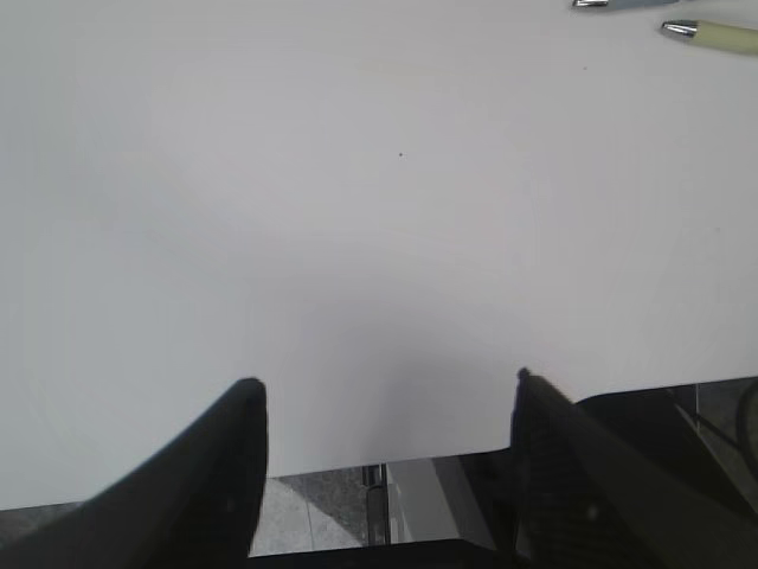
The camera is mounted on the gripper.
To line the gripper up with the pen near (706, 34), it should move 0.17 m to the right and 0.07 m up.
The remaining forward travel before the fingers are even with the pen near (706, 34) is 0.23 m.
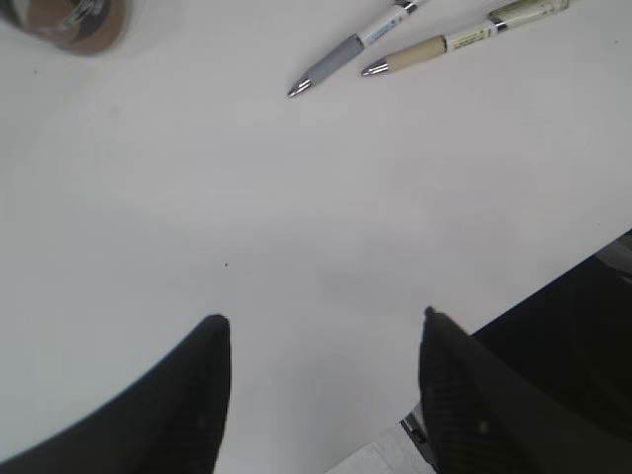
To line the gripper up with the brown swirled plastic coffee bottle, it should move 0.13 m to the left and 0.08 m up.
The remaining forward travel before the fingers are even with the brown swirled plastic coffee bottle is 0.18 m.
